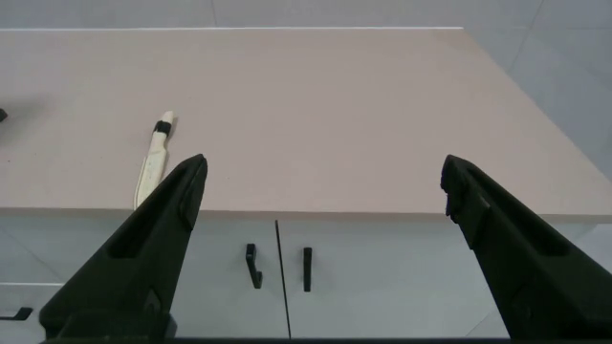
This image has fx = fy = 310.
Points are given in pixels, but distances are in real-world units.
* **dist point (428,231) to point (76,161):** 19.0 inches
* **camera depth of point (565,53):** 33.2 inches
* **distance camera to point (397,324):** 25.9 inches
